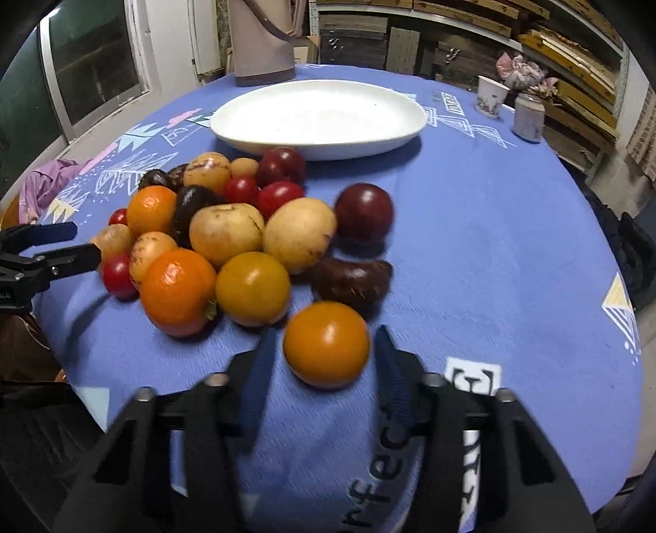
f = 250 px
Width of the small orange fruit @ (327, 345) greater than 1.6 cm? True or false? True
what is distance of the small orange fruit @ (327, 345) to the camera 3.7 in
